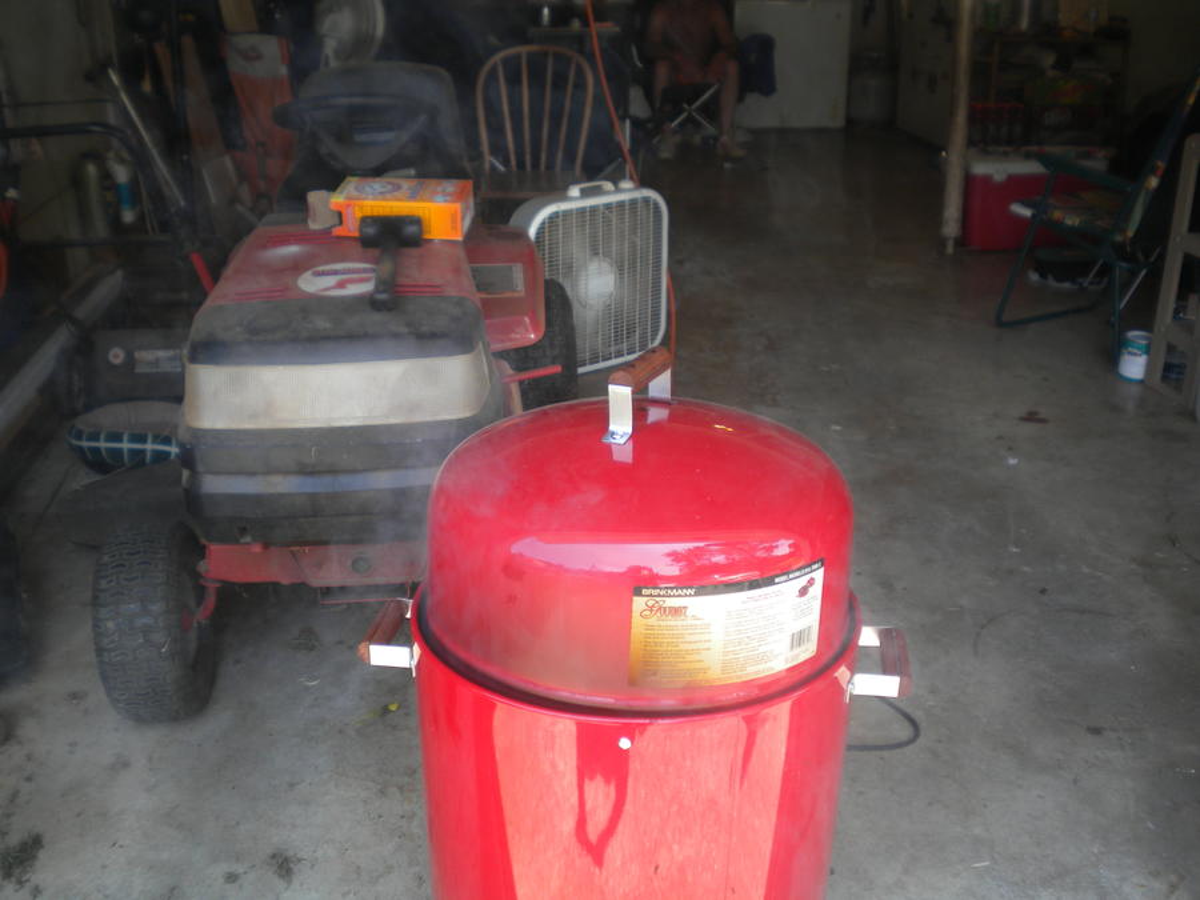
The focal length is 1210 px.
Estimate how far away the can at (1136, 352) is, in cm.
360.7
